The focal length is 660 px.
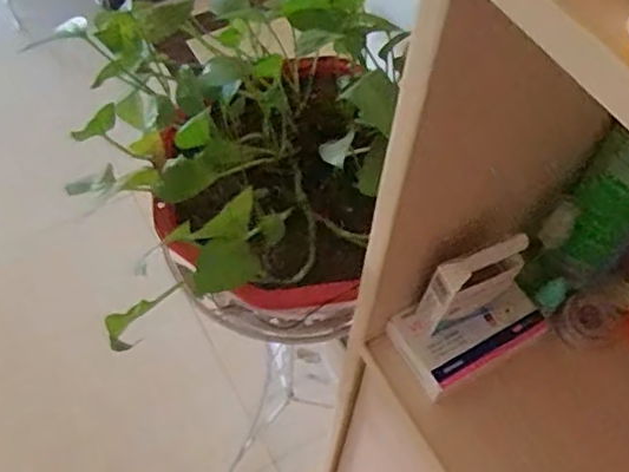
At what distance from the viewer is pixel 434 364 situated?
548 millimetres

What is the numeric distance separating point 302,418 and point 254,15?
89.7cm

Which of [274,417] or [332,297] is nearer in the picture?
[332,297]

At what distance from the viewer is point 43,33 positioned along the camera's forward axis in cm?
253.5

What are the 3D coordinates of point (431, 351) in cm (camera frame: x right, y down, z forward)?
(9.8, 9.6, 55.1)

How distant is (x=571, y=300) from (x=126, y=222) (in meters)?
1.336

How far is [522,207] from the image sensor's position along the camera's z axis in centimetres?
52.3

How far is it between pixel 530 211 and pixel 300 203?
245 mm

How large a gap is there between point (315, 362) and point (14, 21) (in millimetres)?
2101

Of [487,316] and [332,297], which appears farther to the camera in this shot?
[332,297]

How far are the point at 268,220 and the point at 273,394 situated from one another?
666 millimetres

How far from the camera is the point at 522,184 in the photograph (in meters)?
0.511

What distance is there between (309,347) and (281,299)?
53.0 cm

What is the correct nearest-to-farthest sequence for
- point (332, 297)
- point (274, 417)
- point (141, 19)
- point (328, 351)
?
point (332, 297), point (141, 19), point (328, 351), point (274, 417)

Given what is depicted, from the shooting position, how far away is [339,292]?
0.637 meters

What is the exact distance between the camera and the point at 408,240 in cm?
54.0

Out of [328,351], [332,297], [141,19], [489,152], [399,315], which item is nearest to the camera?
[489,152]

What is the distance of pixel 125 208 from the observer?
65.85 inches

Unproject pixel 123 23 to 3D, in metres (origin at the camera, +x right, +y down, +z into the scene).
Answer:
(-0.209, -0.233, 0.726)

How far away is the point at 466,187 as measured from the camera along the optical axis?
51.6 cm

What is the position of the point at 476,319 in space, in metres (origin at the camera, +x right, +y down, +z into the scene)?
(0.139, 0.072, 0.567)

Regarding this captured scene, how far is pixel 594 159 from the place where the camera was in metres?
0.493

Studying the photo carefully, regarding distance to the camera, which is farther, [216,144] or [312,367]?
[312,367]
